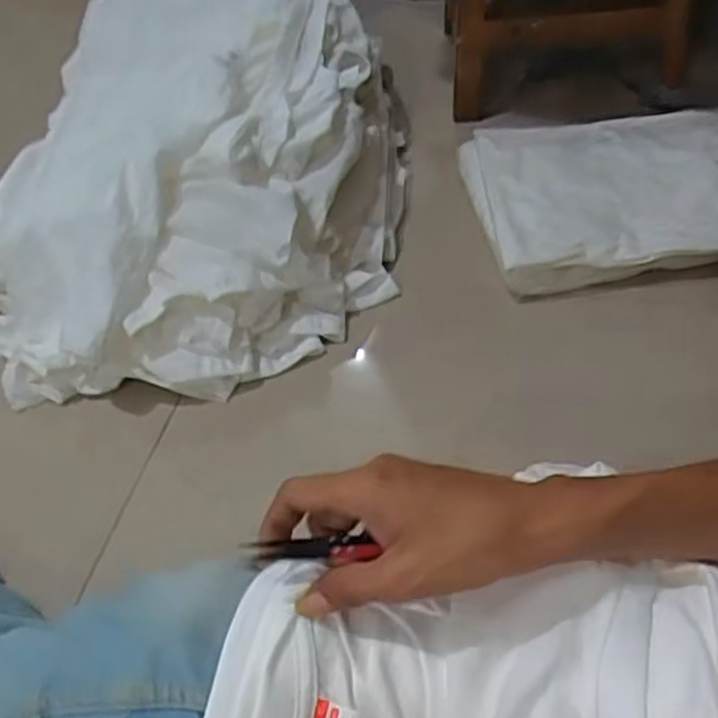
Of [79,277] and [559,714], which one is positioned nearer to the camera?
[559,714]

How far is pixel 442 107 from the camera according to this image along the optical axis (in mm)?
1125

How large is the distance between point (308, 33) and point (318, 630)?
780 mm

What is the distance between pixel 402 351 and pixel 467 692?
1.534 feet

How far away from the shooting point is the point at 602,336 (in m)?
0.773

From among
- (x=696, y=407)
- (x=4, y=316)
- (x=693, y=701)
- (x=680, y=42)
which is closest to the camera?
(x=693, y=701)

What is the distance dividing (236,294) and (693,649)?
0.544m

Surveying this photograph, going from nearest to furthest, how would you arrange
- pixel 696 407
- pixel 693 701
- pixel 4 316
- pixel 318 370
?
pixel 693 701
pixel 696 407
pixel 318 370
pixel 4 316

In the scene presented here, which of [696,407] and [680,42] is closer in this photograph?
[696,407]

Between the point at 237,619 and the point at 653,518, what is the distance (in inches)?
8.39

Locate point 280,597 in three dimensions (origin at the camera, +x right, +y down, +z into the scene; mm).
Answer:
(-39, 122, 379)

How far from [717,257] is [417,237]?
0.348 metres

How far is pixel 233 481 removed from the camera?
0.716 metres

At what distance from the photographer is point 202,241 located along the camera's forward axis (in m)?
0.765

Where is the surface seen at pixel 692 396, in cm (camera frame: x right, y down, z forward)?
(32.9, 3.7, 70.9)

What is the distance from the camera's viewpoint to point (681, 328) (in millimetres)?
768

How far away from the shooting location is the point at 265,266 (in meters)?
0.767

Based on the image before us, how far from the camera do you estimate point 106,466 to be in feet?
2.326

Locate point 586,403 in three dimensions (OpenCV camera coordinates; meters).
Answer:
(0.228, 0.045, 0.728)

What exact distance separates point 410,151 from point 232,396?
1.516ft

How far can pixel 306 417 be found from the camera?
2.473 feet

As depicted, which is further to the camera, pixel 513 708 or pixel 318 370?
pixel 318 370

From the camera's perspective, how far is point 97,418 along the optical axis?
765mm
